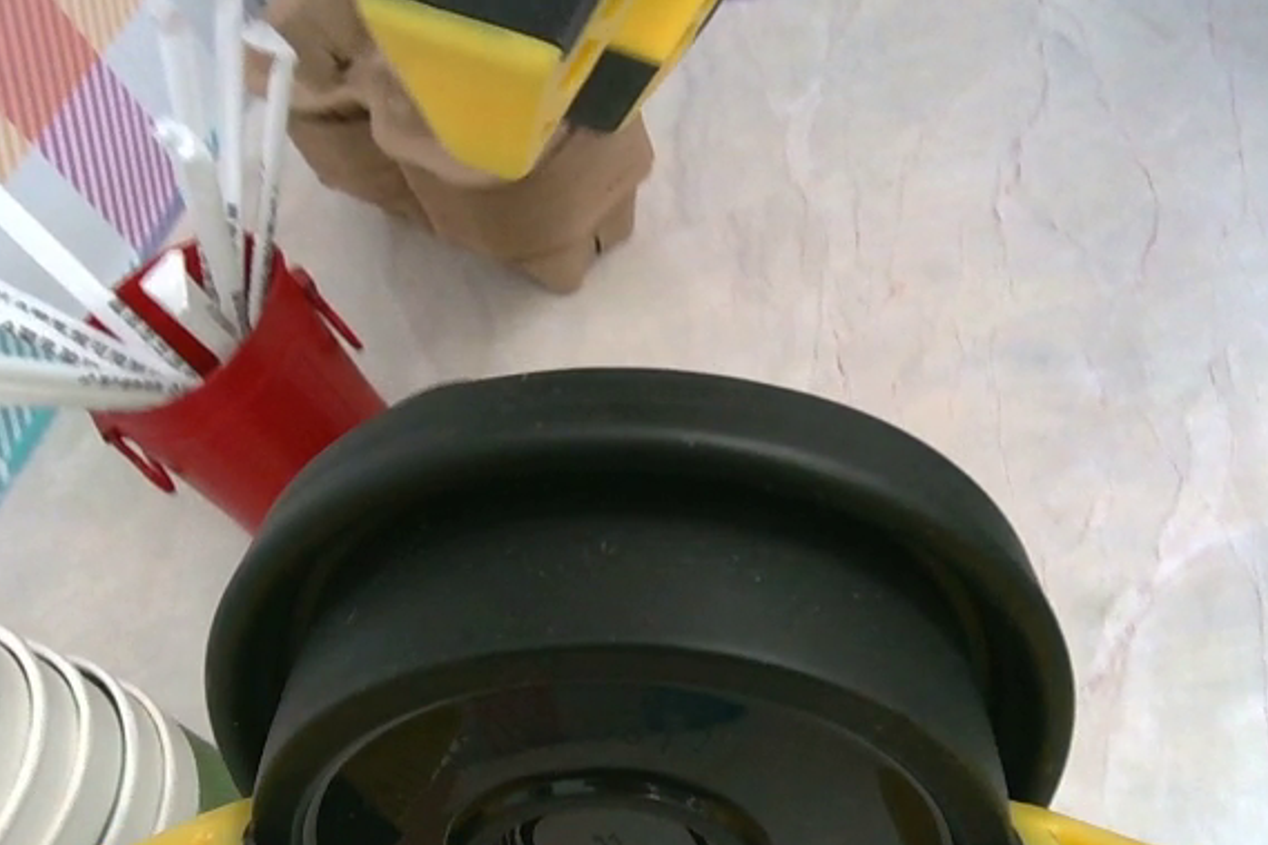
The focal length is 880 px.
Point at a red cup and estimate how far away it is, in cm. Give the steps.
Pixel: (268, 409)
Opposite edges: (130, 460), (314, 288)
Size in pixels = √((314 − 130)² + (460 − 288)²) = 252 px
Real size ≈ 10.3 cm
Distance = focal length × real size / size in pixels = 880 × 10.3 / 252 = 36.0 cm
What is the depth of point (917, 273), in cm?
41.1
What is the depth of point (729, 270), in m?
0.442
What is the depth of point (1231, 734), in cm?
28.1
